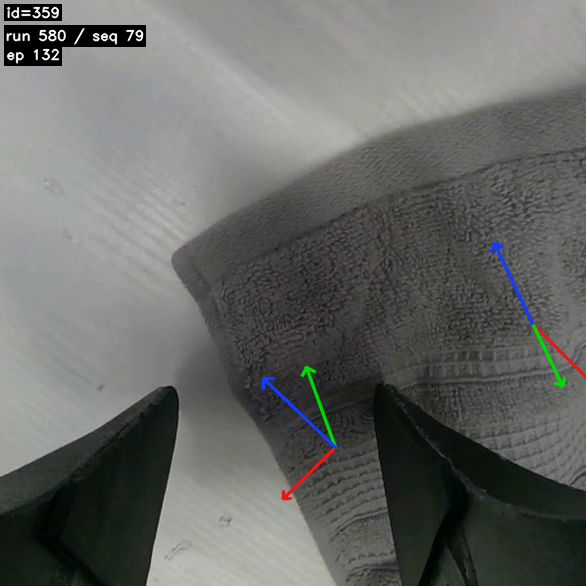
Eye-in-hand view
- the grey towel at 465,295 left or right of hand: right
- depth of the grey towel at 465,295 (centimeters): 14.2
